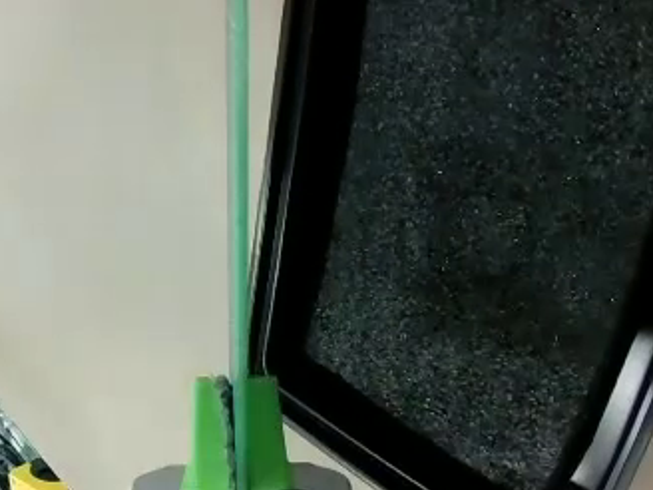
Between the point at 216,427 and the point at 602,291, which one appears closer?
the point at 216,427

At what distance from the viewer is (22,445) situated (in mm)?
890

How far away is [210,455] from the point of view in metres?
0.125

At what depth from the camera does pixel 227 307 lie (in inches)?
11.71

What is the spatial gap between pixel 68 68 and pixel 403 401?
255 millimetres

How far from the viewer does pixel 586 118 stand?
0.170 metres

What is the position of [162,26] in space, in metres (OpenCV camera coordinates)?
(-0.070, -0.096, 0.297)

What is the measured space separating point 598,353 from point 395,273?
2.71 inches

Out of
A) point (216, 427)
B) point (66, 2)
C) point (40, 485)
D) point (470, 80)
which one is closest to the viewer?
point (216, 427)

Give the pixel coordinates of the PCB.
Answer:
[235, 269]

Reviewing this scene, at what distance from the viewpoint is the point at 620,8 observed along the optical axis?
0.158 meters

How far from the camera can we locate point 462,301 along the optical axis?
203 mm

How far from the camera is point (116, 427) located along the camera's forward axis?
384 mm

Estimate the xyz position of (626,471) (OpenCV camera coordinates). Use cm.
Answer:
(7.4, 5.4, 15.8)

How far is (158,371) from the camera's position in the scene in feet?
1.129

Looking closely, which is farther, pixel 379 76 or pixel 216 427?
pixel 379 76

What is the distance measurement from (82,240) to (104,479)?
0.494ft
